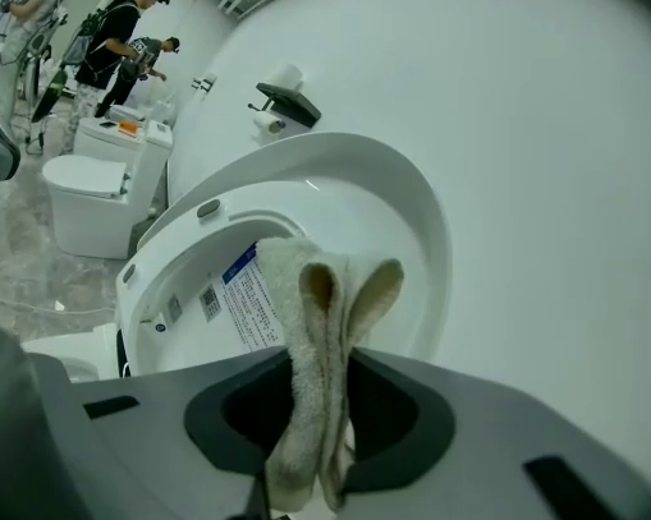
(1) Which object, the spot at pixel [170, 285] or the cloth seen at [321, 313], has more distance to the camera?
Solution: the spot at pixel [170, 285]
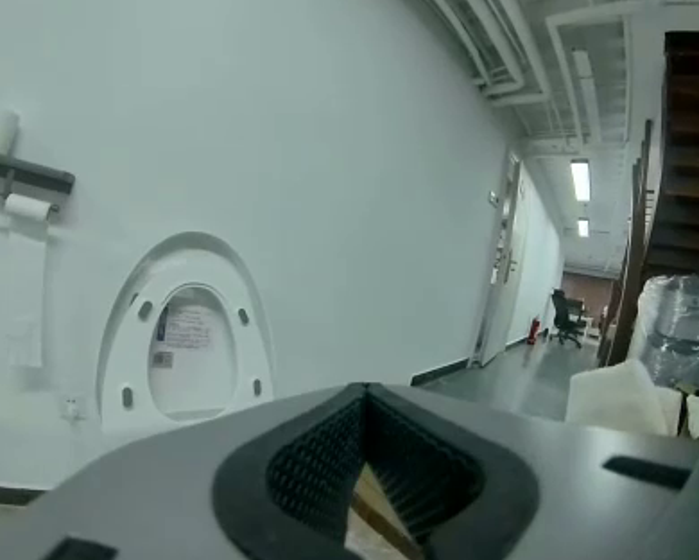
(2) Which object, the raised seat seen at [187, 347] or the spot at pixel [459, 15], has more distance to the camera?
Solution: the spot at pixel [459, 15]
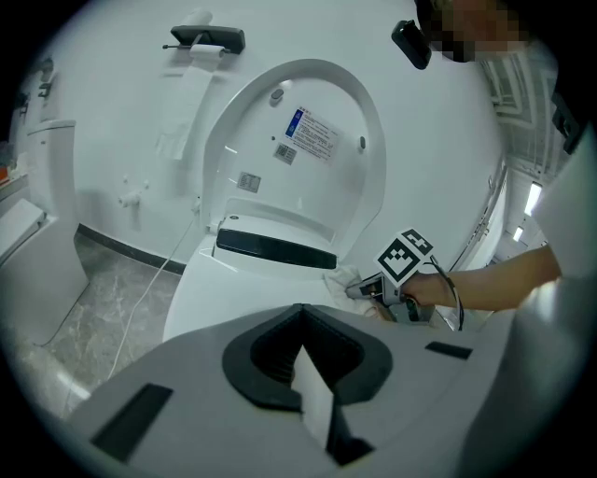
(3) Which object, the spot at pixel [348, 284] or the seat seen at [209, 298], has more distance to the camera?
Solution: the spot at pixel [348, 284]
